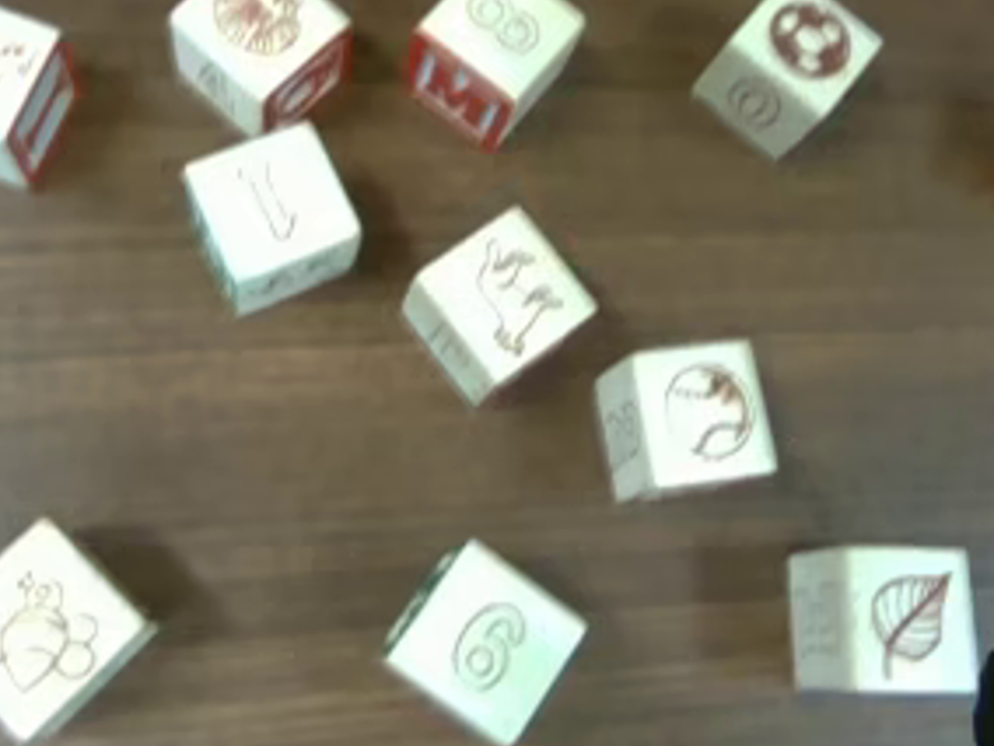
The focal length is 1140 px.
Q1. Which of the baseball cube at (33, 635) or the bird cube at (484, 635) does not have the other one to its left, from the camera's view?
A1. the baseball cube

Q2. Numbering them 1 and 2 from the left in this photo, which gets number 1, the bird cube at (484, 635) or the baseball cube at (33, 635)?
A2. the baseball cube

